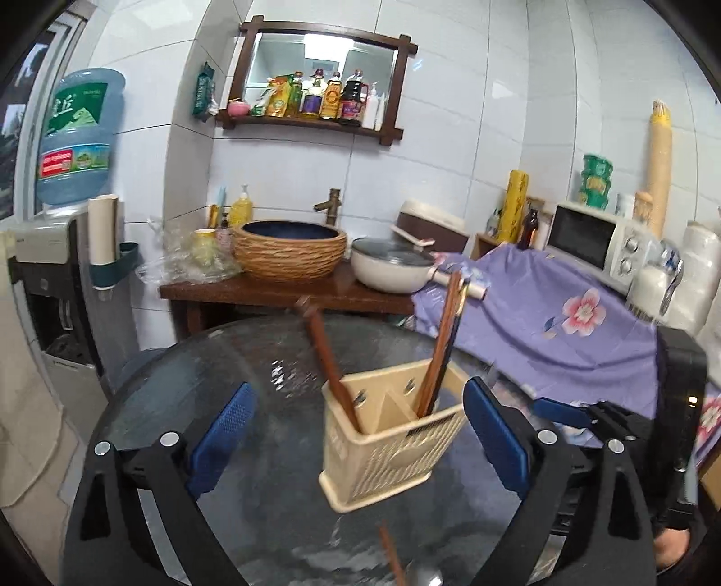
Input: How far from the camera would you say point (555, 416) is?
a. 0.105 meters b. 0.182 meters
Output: b
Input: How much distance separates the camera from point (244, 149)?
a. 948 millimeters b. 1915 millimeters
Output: a
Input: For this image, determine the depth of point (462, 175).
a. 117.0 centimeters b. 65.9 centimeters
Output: a
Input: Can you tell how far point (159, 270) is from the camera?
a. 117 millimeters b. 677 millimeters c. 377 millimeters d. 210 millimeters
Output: b
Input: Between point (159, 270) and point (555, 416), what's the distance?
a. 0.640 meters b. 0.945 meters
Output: b
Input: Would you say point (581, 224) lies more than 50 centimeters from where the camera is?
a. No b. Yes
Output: b
